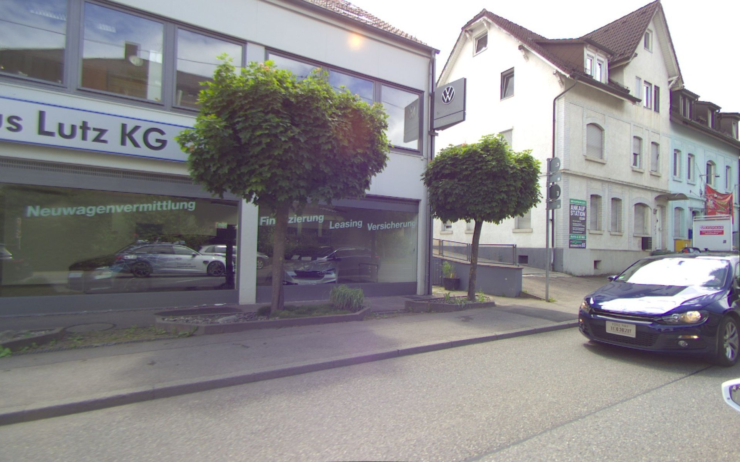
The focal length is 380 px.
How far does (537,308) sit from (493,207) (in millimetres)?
2507

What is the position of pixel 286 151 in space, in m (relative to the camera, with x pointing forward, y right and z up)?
(5.87, -1.34, 1.22)

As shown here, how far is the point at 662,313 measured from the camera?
504 cm

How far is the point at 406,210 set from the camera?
12365mm

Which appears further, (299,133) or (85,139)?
(85,139)

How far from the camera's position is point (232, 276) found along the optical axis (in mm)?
9393

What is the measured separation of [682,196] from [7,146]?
92.4 ft

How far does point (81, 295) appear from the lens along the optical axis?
7615 mm

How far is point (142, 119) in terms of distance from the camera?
25.6ft

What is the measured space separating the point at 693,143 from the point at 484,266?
62.3 ft

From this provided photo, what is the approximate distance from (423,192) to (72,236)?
448 inches

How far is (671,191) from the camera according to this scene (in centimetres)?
1953

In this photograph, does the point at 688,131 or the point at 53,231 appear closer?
the point at 53,231

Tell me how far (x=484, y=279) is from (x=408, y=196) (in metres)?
3.51

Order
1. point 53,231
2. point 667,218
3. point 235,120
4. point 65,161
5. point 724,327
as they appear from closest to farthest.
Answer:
point 724,327 → point 235,120 → point 65,161 → point 53,231 → point 667,218

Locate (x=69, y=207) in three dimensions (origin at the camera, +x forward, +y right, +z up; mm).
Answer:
(12242, -9766, 823)

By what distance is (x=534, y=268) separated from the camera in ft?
46.9

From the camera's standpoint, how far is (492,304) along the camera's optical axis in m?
8.32

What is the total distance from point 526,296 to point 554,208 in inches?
300

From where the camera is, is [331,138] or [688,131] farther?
[688,131]

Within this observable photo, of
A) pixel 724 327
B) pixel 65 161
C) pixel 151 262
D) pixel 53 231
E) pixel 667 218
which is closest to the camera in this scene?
pixel 724 327

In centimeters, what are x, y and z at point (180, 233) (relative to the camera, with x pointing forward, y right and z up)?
(2292, -1160, 2)

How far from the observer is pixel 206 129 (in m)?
5.82
